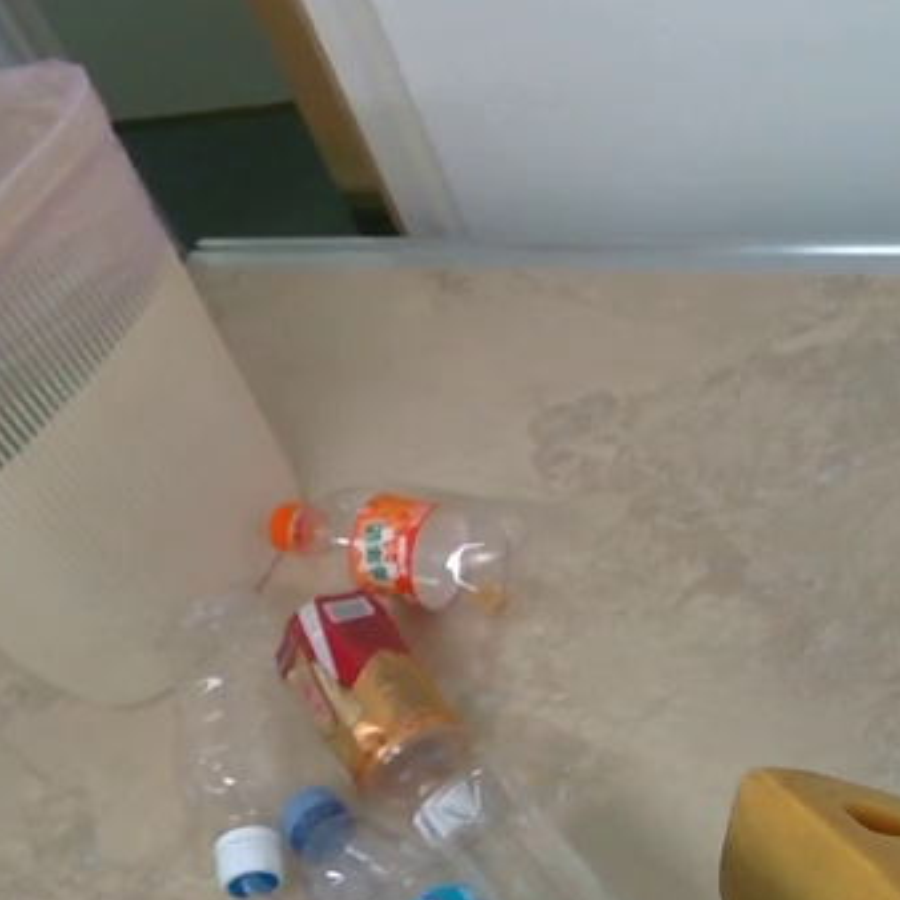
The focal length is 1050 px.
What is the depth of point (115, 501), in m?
0.547
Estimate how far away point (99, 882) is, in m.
0.555
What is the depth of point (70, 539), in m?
0.538
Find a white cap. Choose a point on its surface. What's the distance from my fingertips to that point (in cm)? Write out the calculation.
Where the fingertips would meet: pixel (315, 816), depth: about 9.4 cm
White cap: pixel (246, 856), depth: about 48.1 cm
Forward = object depth - fingertip depth = 48.1 - 9.4 = 38.7 cm
Right of the fingertips: about -2.9 cm
Down from the fingertips: about 15.8 cm
Straight-line distance = sqrt(forward^2 + right^2 + down^2) = sqrt(38.7^2 + (-2.9)^2 + 15.8^2) = 41.9 cm
